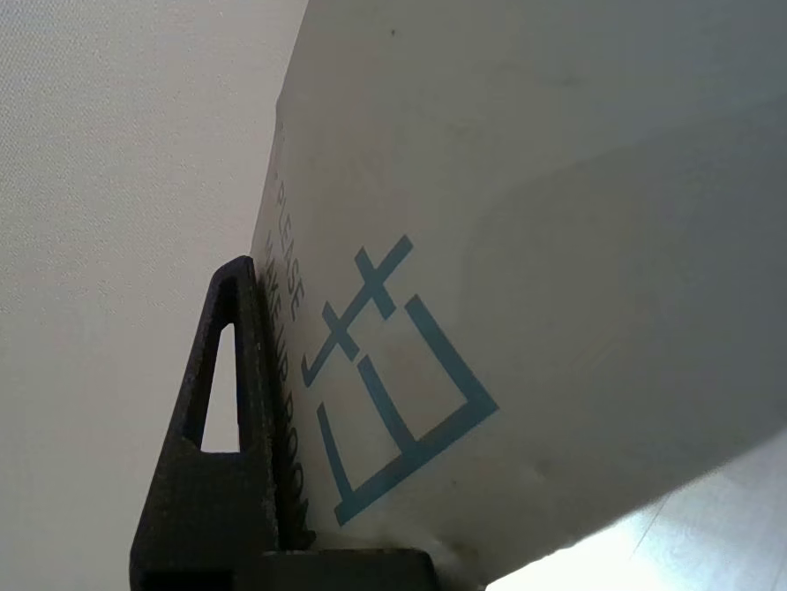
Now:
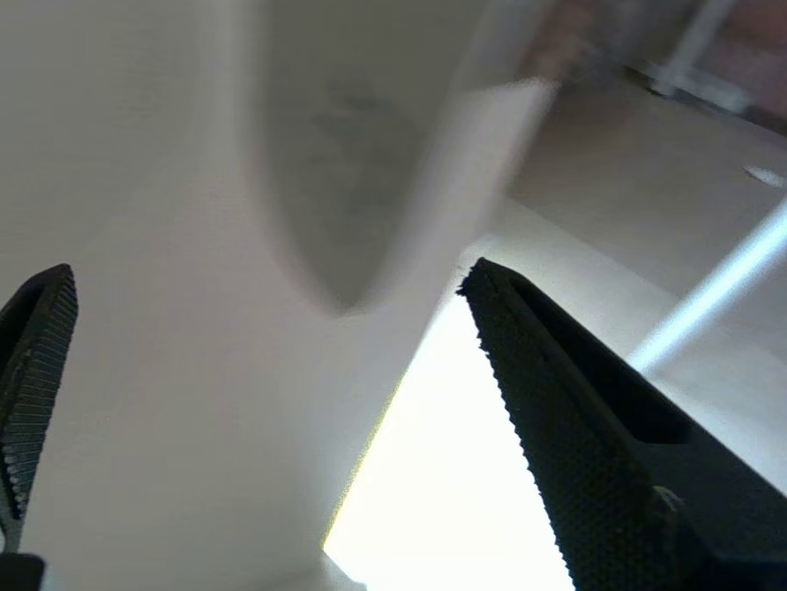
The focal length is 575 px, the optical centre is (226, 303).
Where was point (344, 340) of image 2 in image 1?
hidden
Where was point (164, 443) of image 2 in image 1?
hidden
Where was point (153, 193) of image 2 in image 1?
[249, 230]
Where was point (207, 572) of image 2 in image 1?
out of view
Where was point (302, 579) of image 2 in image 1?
out of view
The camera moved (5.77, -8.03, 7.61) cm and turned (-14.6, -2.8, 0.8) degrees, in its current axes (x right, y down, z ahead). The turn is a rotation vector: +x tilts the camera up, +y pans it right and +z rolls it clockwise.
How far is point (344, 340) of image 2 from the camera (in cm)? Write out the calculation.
Match in image 1: hidden, so can't triangulate
Depth by eye ≈ 39.8 cm
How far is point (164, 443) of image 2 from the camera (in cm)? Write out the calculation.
Match in image 1: hidden, so can't triangulate
Depth by eye ≈ 39.8 cm
